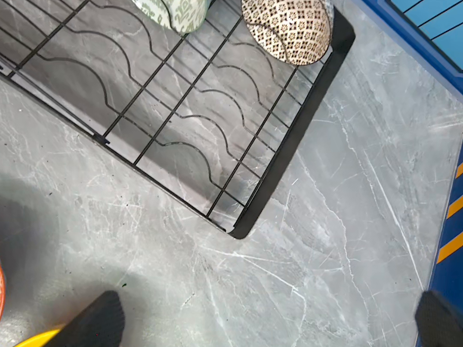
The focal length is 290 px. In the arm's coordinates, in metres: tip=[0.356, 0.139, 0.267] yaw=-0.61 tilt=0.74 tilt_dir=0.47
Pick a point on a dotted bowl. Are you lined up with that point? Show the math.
Dotted bowl: pixel (287, 16)
Where the gripper would land if lowered straight down: (181, 227)
Error right in the picture ≈ 0.093 m
Error up in the picture ≈ 0.214 m
Picture right, in the arm's axes = (cos(yaw), sin(yaw)) = (cos(-0.61), sin(-0.61)) = (0.820, -0.573)
Picture up, in the arm's axes = (-sin(yaw), cos(yaw)) = (0.573, 0.820)
Move = error right × picture right + error up × picture up = 0.093 × (0.820, -0.573) + 0.214 × (0.573, 0.820) = (0.199, 0.122) m
New position = tip + move = (0.356, 0.139) + (0.199, 0.122) = (0.555, 0.261) m
Distance to move = √(0.199² + 0.122²) = 0.233 m
Lined up (within 0.02 m)? 0.233 ≥ 0.02, so no
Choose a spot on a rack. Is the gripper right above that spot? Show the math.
Rack: pixel (294, 140)
Where the gripper would land if lowered straight down: (181, 227)
Error right in the picture ≈ 0.113 m
Error up in the picture ≈ 0.088 m
Picture right, in the arm's axes = (cos(yaw), sin(yaw)) = (cos(-0.61), sin(-0.61)) = (0.820, -0.573)
Picture up, in the arm's axes = (-sin(yaw), cos(yaw)) = (0.573, 0.820)
Move = error right × picture right + error up × picture up = 0.113 × (0.820, -0.573) + 0.088 × (0.573, 0.820) = (0.143, 0.007) m
New position = tip + move = (0.356, 0.139) + (0.143, 0.007) = (0.499, 0.146) m
Distance to move = √(0.143² + 0.007²) = 0.143 m
Lined up (within 0.02 m)? 0.143 ≥ 0.02, so no
